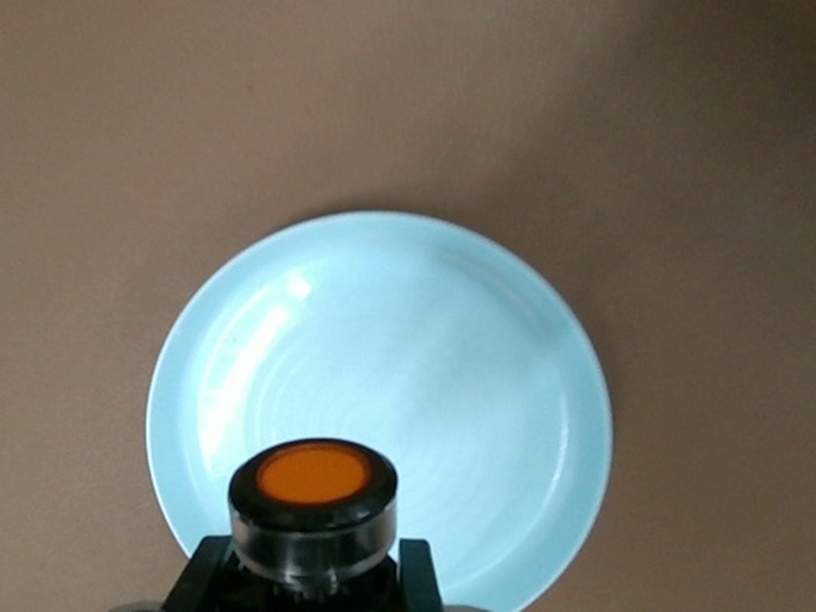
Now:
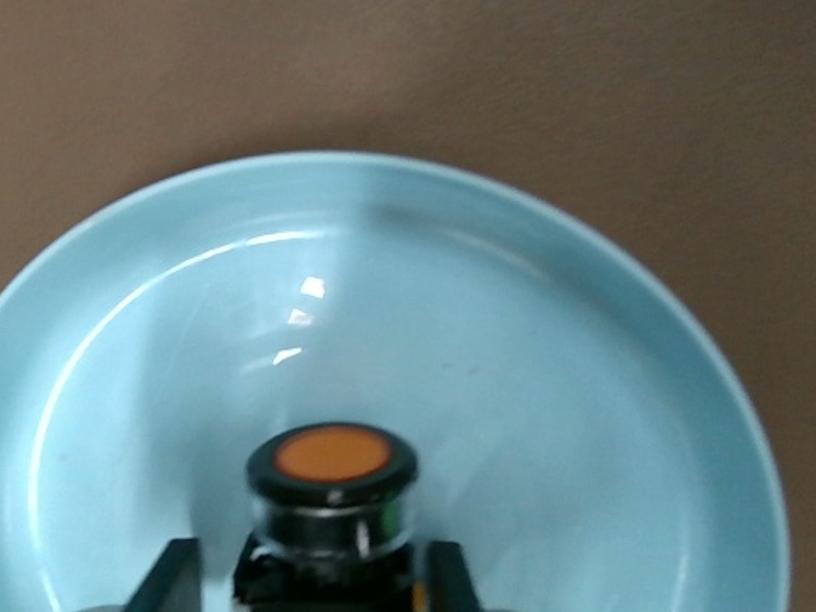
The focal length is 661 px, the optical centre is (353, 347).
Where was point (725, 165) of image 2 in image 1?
[624, 285]
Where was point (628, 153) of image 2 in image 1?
[580, 266]
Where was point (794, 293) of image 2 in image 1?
[641, 357]
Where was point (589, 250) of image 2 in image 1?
[549, 307]
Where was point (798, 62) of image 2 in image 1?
[668, 247]
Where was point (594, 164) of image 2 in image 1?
[562, 266]
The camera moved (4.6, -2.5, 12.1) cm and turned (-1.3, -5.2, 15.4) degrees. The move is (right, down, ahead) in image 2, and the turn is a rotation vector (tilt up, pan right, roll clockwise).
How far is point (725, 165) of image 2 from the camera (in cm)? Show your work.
In image 1: (624, 285)
Lens distortion: small
Corrected for the turn = (624, 285) rotated by (1.3, 5.2, -15.4) degrees = (667, 186)
Shift in x = 667 - 725 = -58 px
Pixels from centre = 667 - 353 = 314 px
Depth = (focal length * move right - pixels from centre * move ahead) / shift = (661 * 4.6 - 314 * 12.1) / (-58) = (3040.6 - 3799.4) / (-58) = -758.8 / (-58) = 13.1 cm
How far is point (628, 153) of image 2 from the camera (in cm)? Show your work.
In image 1: (580, 266)
Lens distortion: small
Corrected for the turn = (580, 266) rotated by (1.3, 5.2, -15.4) degrees = (616, 180)
Shift in y = 180 - 153 = 27 px
Pixels from centre = 180 - 347 = -167 px
Depth = (focal length * move down - pixels from centre * move ahead) / shift = (661 * (-2.5) - (-167) * 12.1) / 27 = (-1652.5 - (-2020.7)) / 27 = 368.2 / 27 = 13.6 cm
